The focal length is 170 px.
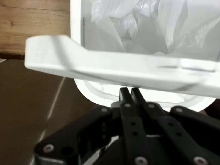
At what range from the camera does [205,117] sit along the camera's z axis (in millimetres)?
116

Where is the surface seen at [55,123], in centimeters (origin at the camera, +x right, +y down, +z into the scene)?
(-14.8, 11.1, 45.0)

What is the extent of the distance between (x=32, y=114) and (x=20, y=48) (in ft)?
2.27

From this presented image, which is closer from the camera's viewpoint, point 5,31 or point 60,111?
point 60,111

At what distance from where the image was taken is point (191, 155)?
0.07 metres

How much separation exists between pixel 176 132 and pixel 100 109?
0.05 meters

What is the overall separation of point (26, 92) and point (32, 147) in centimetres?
27.2

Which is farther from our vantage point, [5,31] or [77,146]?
[5,31]

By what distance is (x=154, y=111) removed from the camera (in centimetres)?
12.1

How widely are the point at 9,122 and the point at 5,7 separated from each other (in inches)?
30.77

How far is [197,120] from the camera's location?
0.11 m

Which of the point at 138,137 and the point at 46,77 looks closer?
the point at 138,137

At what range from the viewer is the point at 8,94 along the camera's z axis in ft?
1.86

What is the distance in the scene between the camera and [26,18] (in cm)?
92.8

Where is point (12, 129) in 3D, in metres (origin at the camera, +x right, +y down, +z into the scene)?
(-0.250, 0.121, 0.416)

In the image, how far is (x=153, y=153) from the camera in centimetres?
8.4

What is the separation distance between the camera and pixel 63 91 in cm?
61.6
